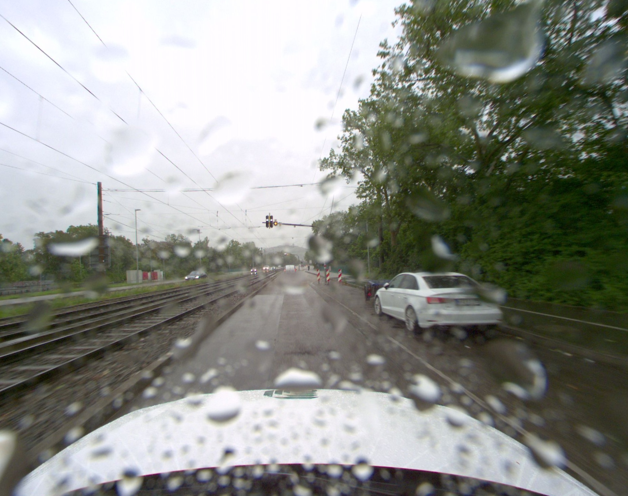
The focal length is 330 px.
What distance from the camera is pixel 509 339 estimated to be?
688 cm

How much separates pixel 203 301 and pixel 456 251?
13999 mm

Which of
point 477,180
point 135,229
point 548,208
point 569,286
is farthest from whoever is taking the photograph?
point 135,229

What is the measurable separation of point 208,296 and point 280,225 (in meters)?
14.6

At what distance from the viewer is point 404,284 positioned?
814 cm

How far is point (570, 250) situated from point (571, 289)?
1.60 m

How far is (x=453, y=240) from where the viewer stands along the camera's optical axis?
20.1 meters

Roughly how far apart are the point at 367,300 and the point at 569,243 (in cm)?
730

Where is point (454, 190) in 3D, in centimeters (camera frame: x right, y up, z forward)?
(835, 338, 2092)

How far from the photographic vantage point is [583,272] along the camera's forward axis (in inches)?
397

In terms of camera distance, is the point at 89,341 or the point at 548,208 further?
the point at 548,208

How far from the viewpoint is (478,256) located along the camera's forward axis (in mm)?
15120

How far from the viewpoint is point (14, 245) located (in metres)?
38.3

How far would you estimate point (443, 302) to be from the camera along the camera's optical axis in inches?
272

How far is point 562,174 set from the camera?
15550mm

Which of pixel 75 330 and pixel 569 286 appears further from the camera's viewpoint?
pixel 569 286

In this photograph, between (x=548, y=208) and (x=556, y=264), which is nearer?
(x=556, y=264)

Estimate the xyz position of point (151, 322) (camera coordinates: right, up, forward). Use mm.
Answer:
(-4850, -2191, 9160)

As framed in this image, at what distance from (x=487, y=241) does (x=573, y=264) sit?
12.0 ft

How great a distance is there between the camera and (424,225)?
20.2 metres

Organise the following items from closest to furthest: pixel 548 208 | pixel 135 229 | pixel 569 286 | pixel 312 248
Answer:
pixel 569 286
pixel 548 208
pixel 312 248
pixel 135 229

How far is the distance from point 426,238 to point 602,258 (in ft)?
36.0

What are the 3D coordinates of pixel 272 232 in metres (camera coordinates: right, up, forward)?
(-4.22, 1.44, 31.27)
